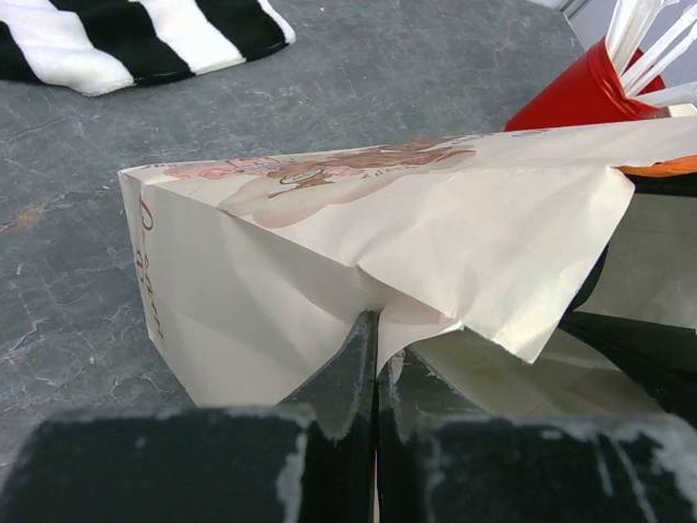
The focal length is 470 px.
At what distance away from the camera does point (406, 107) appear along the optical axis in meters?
0.532

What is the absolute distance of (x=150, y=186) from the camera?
8.64 inches

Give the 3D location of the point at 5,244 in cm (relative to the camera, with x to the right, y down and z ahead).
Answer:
(-21.4, -1.1, 31.1)

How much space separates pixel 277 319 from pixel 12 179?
264 mm

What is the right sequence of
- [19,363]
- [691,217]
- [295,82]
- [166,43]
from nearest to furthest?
[691,217]
[19,363]
[166,43]
[295,82]

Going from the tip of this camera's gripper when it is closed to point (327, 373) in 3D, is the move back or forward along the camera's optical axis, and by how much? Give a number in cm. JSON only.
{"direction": "back", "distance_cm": 5.3}

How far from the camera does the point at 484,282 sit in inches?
4.49

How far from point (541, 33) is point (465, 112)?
325 millimetres

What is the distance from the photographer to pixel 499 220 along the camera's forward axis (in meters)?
0.123

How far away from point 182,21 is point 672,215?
420 mm

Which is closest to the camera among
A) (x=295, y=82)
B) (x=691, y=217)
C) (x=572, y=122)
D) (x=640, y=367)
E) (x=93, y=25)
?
(x=640, y=367)

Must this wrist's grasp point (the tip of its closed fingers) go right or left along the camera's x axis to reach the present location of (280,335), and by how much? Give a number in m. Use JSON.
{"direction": "left", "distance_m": 0.034}

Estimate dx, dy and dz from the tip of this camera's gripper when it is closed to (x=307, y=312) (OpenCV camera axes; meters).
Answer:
(-0.023, -0.002, 0.009)

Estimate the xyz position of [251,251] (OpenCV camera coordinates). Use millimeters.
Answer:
(-34, -4, 170)

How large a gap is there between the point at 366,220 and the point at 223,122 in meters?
0.316

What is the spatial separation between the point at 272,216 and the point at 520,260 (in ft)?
0.280

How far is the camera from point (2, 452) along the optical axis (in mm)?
269

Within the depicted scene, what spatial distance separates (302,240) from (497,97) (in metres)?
0.565

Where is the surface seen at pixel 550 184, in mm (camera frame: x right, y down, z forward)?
(54, -20, 121)

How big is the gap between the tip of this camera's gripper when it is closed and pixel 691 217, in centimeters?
17.8

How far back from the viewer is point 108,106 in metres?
0.378

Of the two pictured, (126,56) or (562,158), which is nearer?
(562,158)

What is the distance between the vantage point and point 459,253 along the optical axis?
0.398 ft

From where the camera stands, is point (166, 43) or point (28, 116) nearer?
point (28, 116)

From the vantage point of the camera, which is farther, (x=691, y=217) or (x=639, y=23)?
(x=639, y=23)

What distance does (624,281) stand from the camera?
9.75 inches

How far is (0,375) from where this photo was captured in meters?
0.283
